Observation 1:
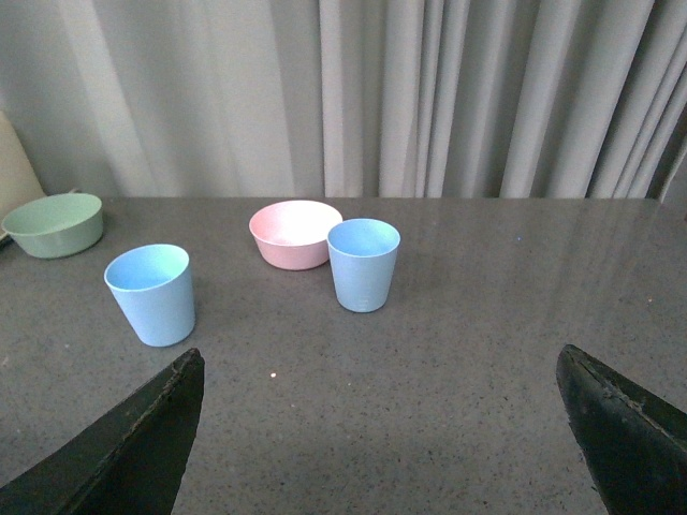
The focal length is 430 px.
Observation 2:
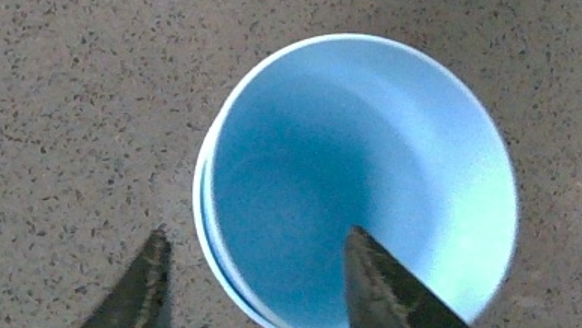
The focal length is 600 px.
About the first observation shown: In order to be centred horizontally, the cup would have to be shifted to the right.
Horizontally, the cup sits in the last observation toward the right.
